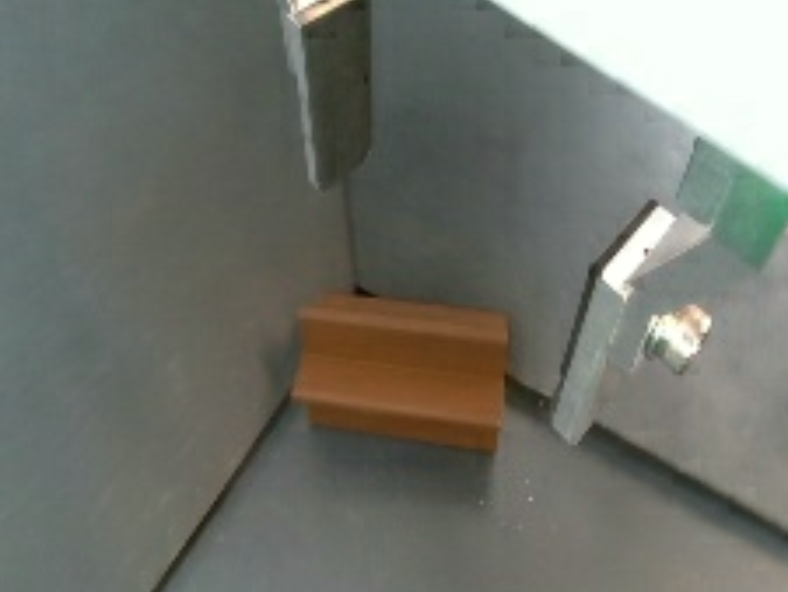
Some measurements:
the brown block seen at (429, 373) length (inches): 4
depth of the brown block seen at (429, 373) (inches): 10
